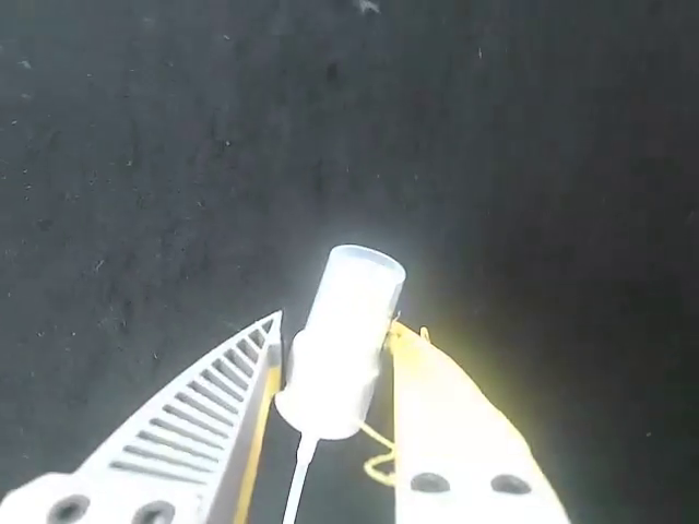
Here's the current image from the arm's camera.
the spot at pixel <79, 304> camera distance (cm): 26.0
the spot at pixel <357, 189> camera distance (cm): 24.3
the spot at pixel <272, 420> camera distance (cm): 24.3
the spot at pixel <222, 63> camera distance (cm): 25.7
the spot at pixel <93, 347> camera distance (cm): 25.7
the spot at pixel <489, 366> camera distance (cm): 23.0
